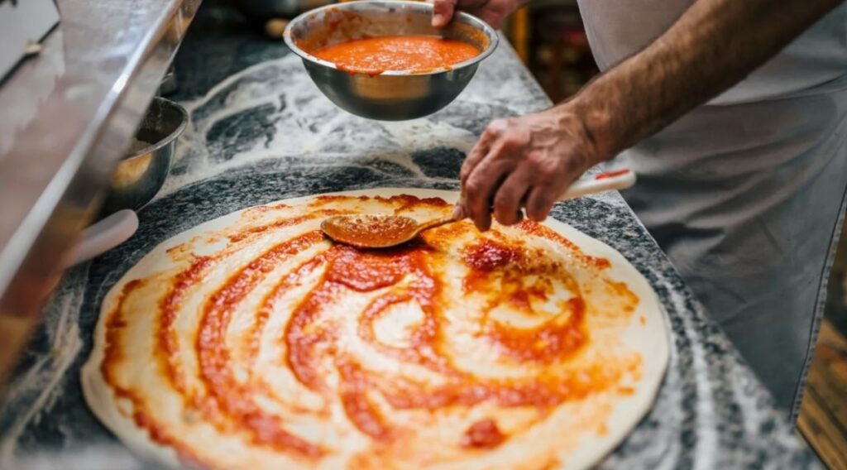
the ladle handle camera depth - 39.4 inches
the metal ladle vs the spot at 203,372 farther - the metal ladle
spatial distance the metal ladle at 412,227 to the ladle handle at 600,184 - 7.2 inches
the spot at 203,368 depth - 35.8 inches
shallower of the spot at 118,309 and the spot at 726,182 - the spot at 118,309
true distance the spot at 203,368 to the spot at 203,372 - 0.2 inches
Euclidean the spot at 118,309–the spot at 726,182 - 23.9 inches
